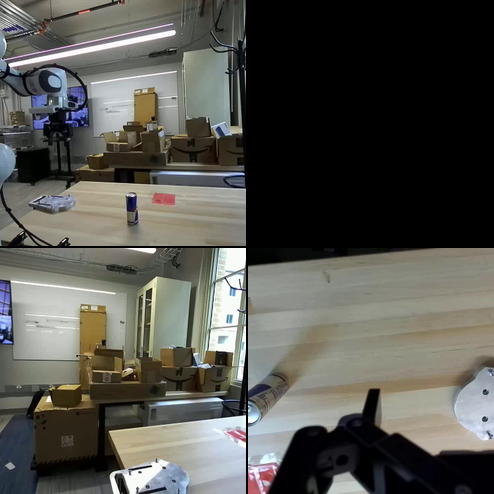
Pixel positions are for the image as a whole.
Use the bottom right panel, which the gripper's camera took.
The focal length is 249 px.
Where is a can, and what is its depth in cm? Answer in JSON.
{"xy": [259, 398], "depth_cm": 43.8}
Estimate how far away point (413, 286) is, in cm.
50.2
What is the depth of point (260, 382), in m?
0.499
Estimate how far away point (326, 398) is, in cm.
57.0
